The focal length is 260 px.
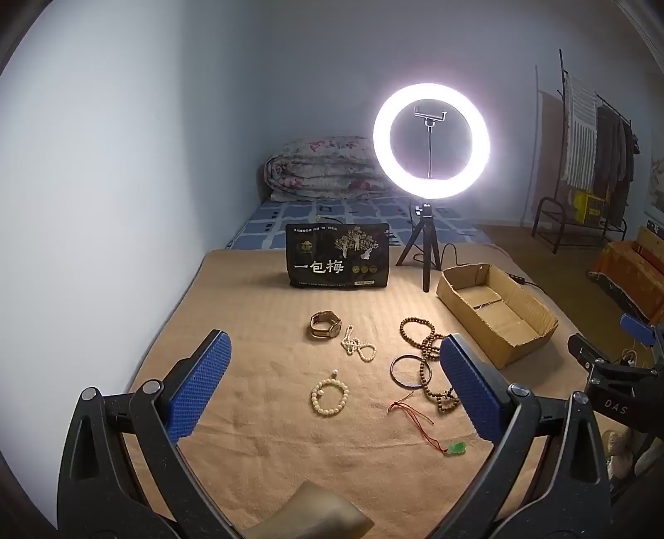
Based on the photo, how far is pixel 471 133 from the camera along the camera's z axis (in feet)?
1.45

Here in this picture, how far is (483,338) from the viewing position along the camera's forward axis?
0.40 meters

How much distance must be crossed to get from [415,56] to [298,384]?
6.431 ft

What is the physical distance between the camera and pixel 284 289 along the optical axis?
1.966 ft

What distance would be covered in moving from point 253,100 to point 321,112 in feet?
1.89

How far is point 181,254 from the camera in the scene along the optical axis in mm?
579

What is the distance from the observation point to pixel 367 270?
58.7 centimetres

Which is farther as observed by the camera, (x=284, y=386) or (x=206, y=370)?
(x=284, y=386)

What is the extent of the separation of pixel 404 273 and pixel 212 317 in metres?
0.48

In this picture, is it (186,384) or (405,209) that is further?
(405,209)

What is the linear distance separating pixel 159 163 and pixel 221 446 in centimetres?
56.6

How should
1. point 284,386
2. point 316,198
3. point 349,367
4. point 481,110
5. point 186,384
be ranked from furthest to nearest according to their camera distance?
point 481,110, point 316,198, point 349,367, point 284,386, point 186,384

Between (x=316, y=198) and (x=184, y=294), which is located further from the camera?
(x=316, y=198)

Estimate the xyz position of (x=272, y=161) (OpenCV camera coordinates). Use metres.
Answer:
(-0.299, -0.498, 1.187)

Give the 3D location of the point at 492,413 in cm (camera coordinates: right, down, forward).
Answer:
(5.2, 4.9, 6.0)

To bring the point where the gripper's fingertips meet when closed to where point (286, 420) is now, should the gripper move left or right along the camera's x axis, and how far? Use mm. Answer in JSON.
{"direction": "left", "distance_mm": 67}

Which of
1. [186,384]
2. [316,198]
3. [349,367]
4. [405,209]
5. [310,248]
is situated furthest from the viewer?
[316,198]

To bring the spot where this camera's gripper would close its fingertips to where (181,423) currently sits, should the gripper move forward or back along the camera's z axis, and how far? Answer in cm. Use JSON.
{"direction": "back", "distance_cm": 6.9}

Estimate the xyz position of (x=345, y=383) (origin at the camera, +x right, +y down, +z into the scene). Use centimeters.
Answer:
(2.0, 19.2, 37.1)

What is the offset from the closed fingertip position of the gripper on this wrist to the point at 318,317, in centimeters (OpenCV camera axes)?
(-2.8, 7.5, 36.4)

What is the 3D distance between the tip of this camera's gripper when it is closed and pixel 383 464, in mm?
264

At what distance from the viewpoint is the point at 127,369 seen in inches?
12.98

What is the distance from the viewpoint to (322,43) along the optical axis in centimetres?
123.2

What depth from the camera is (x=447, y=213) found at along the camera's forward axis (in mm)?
1173

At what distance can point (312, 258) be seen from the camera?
0.59 meters

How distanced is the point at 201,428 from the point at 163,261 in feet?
1.24

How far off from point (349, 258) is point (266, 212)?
745 millimetres
